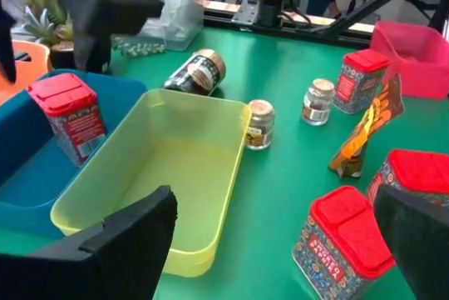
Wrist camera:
Query: From the camera's view, if the gripper moved a little leftward, would the space between it and the brown spice packet at x=385, y=108 get larger or smaller?
Result: Larger
Query: Sorting detections by x descending, would the blue bin at x=28, y=170 come after or before an object sitting exactly at the image centre?
Result: After
